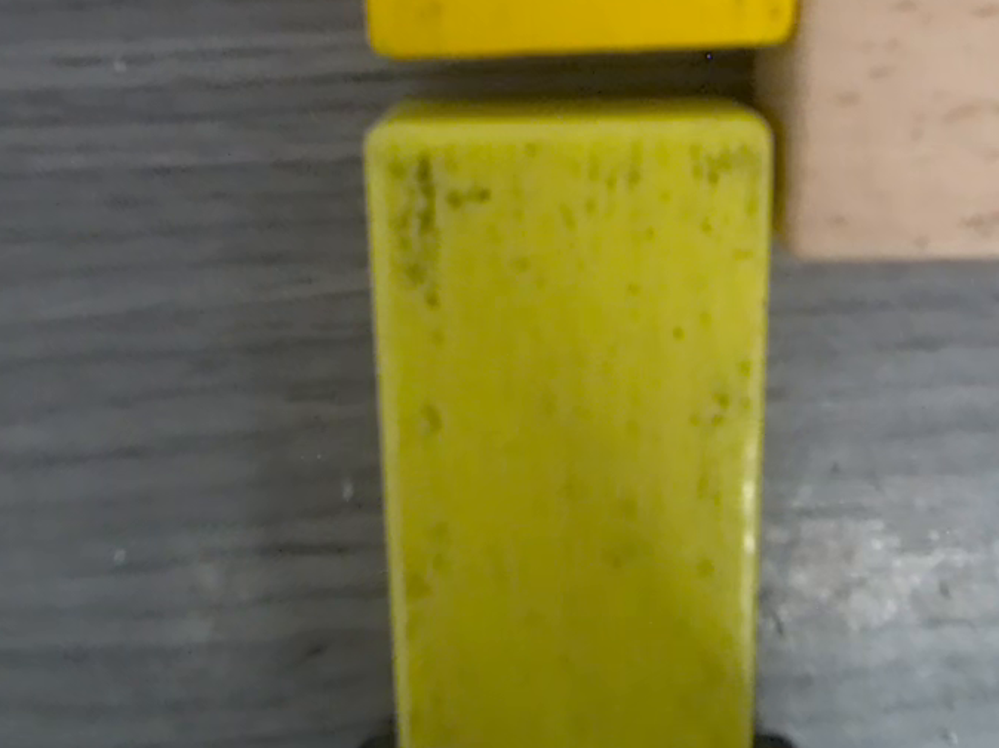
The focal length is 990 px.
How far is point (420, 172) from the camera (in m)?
0.064
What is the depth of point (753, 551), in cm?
7.1
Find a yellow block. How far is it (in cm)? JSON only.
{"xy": [565, 225], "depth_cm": 6.5}
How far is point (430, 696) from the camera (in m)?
0.072
